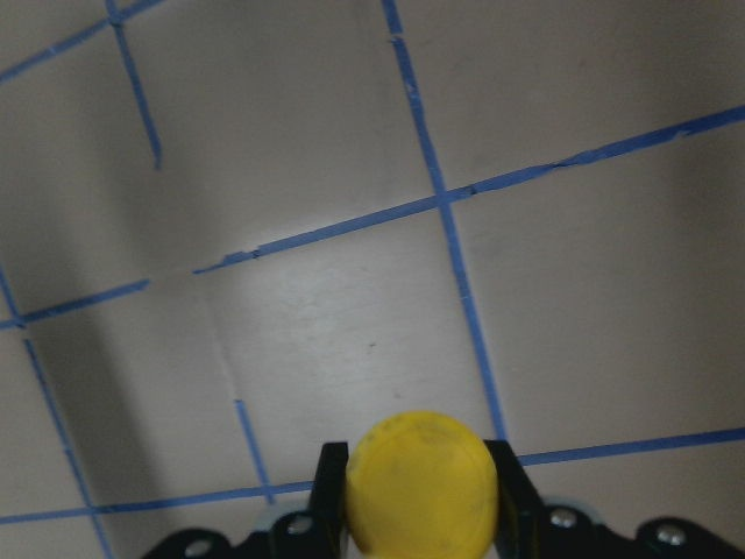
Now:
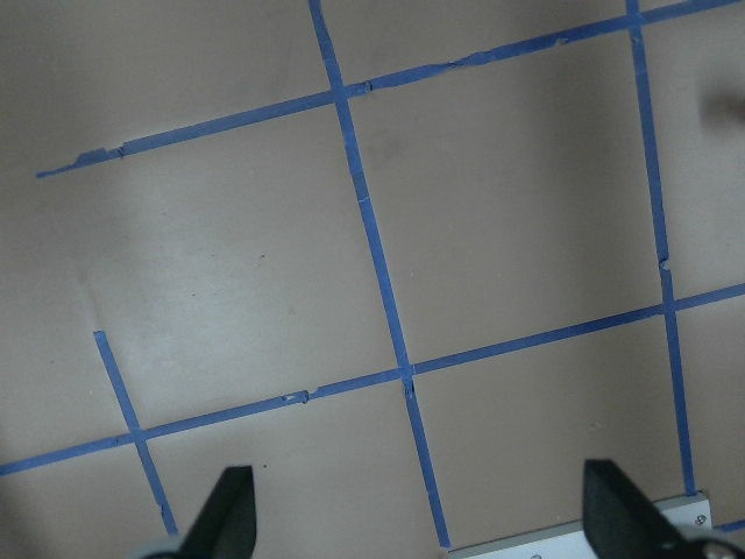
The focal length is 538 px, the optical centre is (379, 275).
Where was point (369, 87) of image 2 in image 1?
[471, 191]
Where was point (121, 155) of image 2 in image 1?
[256, 256]
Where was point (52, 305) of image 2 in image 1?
[204, 376]
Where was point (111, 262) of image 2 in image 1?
[247, 344]
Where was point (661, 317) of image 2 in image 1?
out of view
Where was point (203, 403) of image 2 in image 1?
hidden
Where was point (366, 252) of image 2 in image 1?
[469, 346]
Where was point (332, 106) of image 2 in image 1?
[435, 210]
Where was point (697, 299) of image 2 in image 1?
out of view
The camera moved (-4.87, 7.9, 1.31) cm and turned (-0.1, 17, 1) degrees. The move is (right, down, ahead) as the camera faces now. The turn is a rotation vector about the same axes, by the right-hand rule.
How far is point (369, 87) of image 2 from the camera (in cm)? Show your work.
Same point in image 1: (471, 191)
Lens distortion: small
With the camera's turn undone = (471, 191) rotated by (0.1, -17, -1) degrees = (309, 190)
Shift in y = 190 - 87 = 103 px
Pixels from centre = 190 - 275 = -85 px
Depth = (focal length * move down - pixels from centre * move ahead) / shift = (538 * 7.9 - (-85) * 1.31) / 103 = (4250.2 - (-111.35)) / 103 = 4361.55 / 103 = 42.3 cm
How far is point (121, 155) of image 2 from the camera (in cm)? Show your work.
Same point in image 1: (256, 256)
Lens distortion: small
With the camera's turn undone = (256, 256) rotated by (0.1, -17, -1) degrees = (70, 257)
Shift in y = 257 - 155 = 102 px
Pixels from centre = 257 - 275 = -18 px
Depth = (focal length * move down - pixels from centre * move ahead) / shift = (538 * 7.9 - (-18) * 1.31) / 102 = (4250.2 - (-23.58)) / 102 = 4273.78 / 102 = 41.9 cm
